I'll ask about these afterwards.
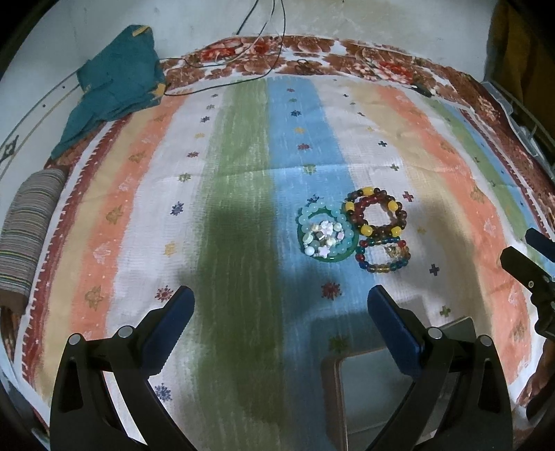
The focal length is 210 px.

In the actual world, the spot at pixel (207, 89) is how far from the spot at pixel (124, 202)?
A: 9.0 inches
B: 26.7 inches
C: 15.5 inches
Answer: C
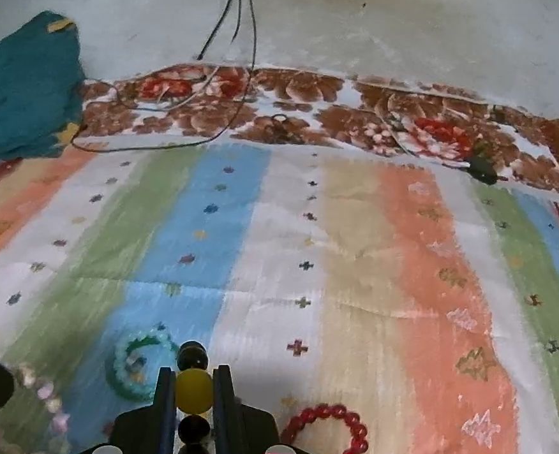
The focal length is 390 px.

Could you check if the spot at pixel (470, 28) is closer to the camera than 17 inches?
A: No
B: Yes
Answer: A
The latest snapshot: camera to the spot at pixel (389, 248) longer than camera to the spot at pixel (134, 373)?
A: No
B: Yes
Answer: B
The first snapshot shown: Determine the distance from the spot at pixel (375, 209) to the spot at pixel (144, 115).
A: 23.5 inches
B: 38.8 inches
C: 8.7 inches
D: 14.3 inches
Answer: A
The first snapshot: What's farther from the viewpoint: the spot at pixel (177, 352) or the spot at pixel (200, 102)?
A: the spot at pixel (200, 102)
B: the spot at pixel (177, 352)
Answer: A
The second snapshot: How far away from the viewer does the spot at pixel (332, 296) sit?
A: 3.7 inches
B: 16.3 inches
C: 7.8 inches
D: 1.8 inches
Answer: B
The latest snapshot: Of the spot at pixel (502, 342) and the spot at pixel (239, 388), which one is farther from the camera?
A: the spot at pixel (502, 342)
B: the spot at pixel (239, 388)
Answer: A
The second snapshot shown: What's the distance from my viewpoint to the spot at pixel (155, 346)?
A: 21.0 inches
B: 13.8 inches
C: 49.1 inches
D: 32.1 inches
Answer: B
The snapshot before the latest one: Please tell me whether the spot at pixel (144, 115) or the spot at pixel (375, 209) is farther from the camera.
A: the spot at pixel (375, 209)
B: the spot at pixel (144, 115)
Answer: B
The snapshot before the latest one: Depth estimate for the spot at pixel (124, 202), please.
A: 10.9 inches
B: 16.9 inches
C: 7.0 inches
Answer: A
